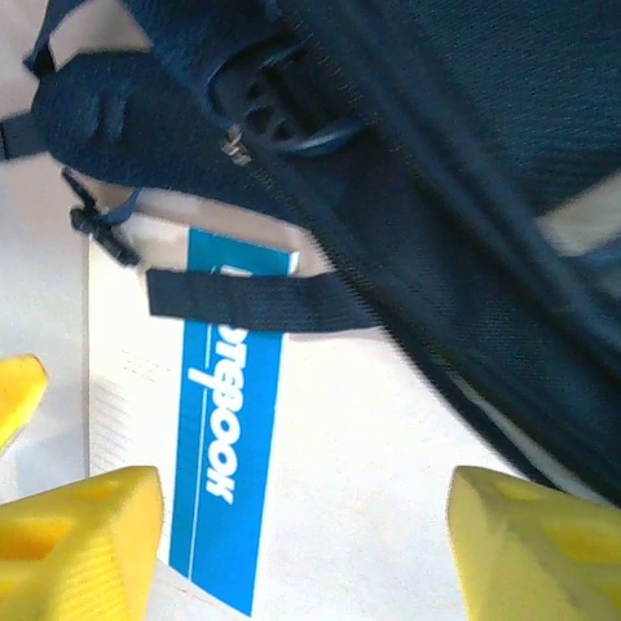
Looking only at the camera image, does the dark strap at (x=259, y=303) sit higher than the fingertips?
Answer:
yes
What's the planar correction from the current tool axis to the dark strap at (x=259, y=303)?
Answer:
0.8 in left, then 0.9 in down
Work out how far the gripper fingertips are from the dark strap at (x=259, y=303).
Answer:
5.3 in
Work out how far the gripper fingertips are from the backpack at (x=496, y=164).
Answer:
3.0 in
